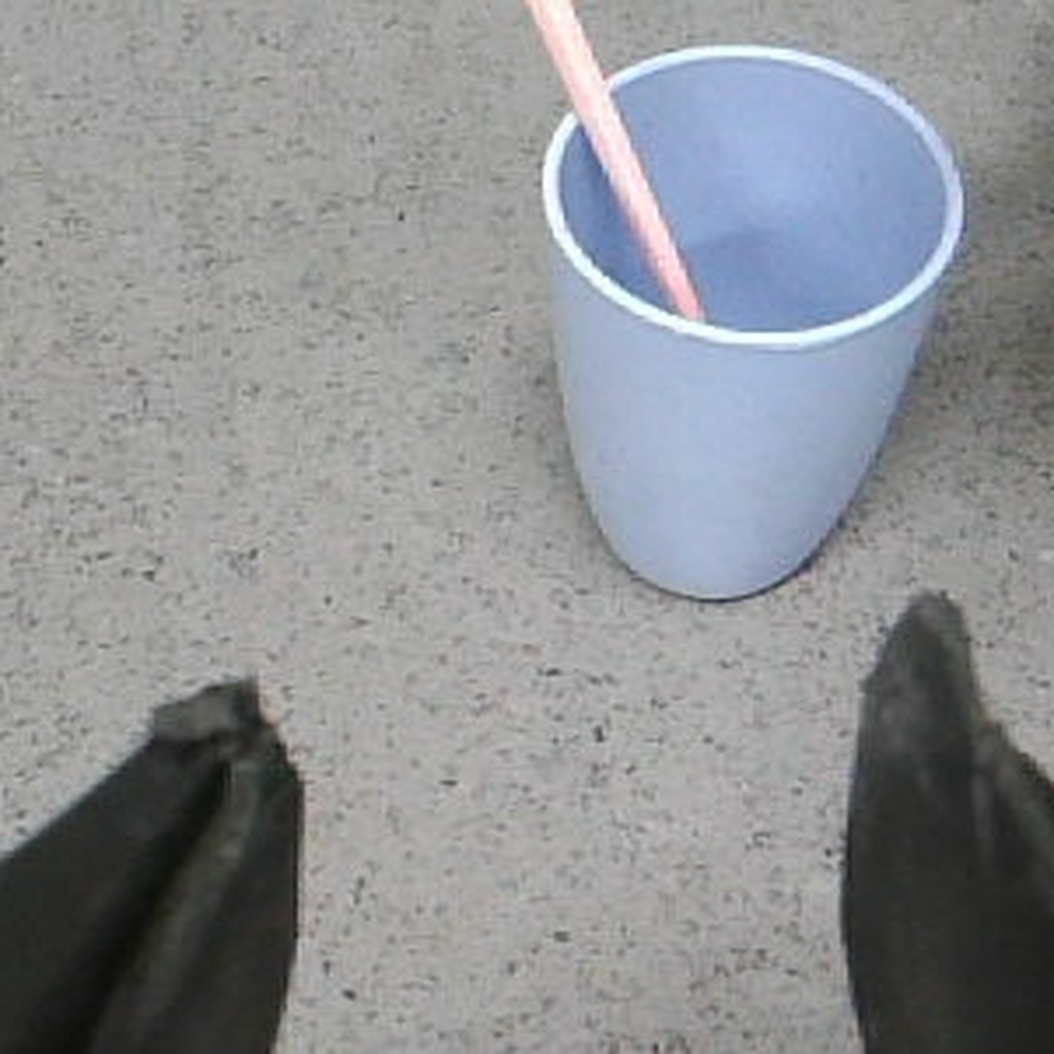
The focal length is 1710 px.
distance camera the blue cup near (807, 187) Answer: approximately 36.0 centimetres
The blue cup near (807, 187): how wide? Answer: approximately 7.0 centimetres
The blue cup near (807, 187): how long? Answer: approximately 11.2 centimetres
